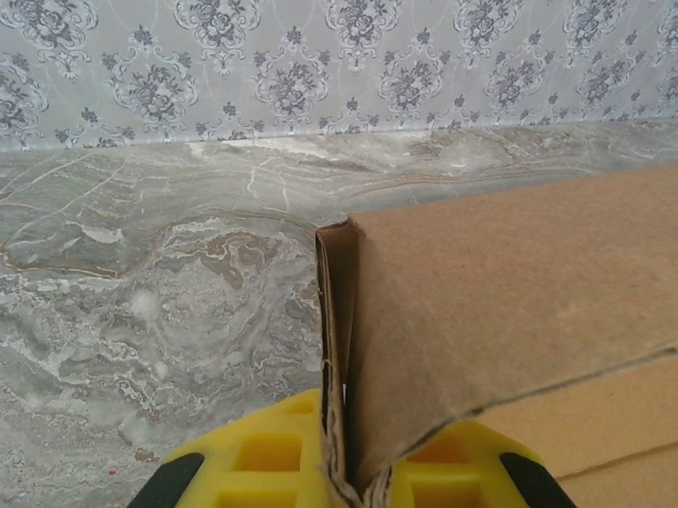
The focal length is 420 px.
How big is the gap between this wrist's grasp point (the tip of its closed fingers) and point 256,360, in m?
0.159

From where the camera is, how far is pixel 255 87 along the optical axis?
0.365 metres

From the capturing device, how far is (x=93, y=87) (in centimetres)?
33.1

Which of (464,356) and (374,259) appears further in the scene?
(374,259)

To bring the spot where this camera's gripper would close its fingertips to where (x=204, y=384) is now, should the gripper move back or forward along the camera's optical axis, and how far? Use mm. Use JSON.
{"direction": "forward", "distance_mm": 135}

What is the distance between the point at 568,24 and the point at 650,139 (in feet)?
0.546

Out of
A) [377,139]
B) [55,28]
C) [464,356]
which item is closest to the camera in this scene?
[464,356]

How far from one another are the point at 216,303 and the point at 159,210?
97 millimetres

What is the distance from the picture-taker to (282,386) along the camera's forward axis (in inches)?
9.15

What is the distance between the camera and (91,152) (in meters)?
0.340

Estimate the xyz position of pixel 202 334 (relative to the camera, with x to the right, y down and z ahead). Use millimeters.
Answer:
(-84, 48, 248)

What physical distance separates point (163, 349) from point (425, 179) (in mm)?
248

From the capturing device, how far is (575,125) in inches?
17.88

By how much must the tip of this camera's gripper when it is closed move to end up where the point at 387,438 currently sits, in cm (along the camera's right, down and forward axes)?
(0.5, -0.8, -3.1)

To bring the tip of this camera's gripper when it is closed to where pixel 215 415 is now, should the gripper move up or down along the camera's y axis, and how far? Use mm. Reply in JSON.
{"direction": "down", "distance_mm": 50}

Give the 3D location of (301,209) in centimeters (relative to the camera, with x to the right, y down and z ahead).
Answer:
(-3.3, -3.6, 32.5)

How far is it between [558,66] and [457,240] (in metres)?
0.445

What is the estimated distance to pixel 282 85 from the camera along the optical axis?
37.1 centimetres

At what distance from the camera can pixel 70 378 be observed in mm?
222

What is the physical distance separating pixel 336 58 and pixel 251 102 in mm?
85

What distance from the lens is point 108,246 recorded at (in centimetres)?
28.1

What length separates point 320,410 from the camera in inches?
3.06

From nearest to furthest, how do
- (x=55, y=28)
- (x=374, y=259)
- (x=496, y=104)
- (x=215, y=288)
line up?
(x=374, y=259) < (x=215, y=288) < (x=55, y=28) < (x=496, y=104)

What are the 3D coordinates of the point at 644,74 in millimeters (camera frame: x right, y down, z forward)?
(339, -203, 464)

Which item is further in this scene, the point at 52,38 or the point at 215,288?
the point at 52,38

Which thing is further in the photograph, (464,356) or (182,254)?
(182,254)

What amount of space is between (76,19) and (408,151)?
0.278 metres
